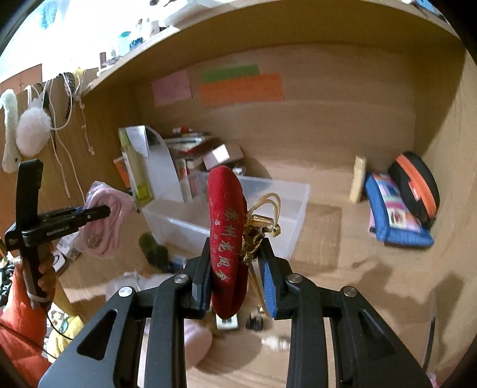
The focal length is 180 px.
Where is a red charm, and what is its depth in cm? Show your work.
Position in the image: (227, 205)
Endpoints: (210, 242), (241, 241)
Span in the image = sqrt((241 - 210)**2 + (242 - 241)**2) = 31 px
Actual span ~ 1.5 cm
Depth = focal length * actual span / span in the image = 180 * 1.5 / 31 = 8.7 cm
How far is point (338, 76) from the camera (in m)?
0.269
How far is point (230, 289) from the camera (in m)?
0.087
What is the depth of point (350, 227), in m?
0.292
